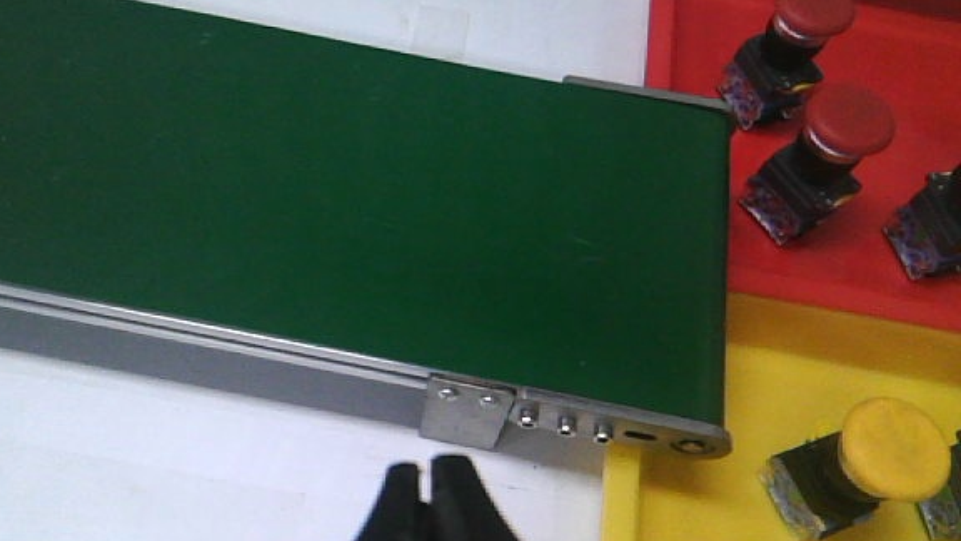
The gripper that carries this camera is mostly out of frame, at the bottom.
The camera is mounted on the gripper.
How far in front of the tool tip does the red button at x=815, y=5 sit along the gripper's axis, ignoring sideways offset?
[A] 0.311 meters
[B] 0.144 meters
[A]
For the TCP to reach the yellow tray at x=696, y=536, what translation is needed in the TCP frame?
[A] 0.113 meters to the right; 0.143 meters up; 0.189 meters forward
[B] 0.113 meters to the left; 0.143 meters down; 0.189 meters forward
[C] 0.113 meters to the left; 0.143 meters up; 0.189 meters forward
[D] 0.113 meters to the right; 0.143 meters down; 0.189 meters forward
[D]
If we only count the gripper's forward direction, how far is the yellow button at x=891, y=448 from the fingertips?
[A] 0.032 meters
[B] 0.153 meters
[C] 0.070 meters
[B]
Before grasping the red button at x=815, y=5, what lateral and vertical alignment move is needed?
[A] 0.184 meters to the right; 0.065 meters up
[B] 0.184 meters to the right; 0.065 meters down
[C] 0.184 meters to the left; 0.065 meters down
[D] 0.184 meters to the left; 0.065 meters up
[A]
Sideways, where's the yellow button at x=891, y=448 compared to the fingertips?
[A] 0.163 meters to the right
[B] 0.163 meters to the left
[A]
